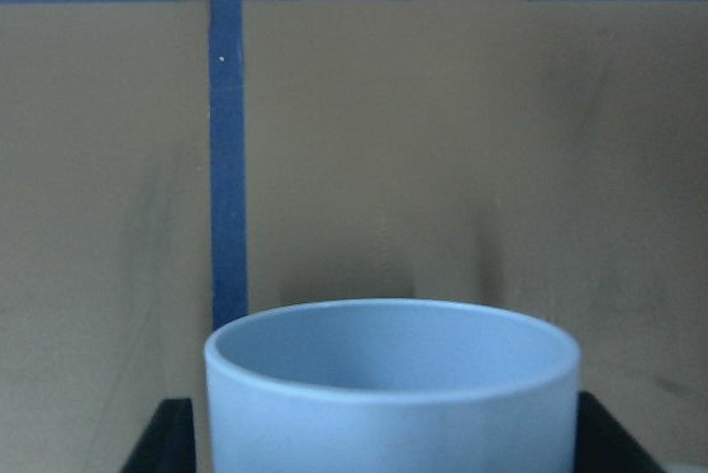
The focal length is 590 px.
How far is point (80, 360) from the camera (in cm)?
16.3
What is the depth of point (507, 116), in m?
0.178
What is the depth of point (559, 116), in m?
0.179
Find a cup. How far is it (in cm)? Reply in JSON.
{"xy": [346, 397], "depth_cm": 9.9}
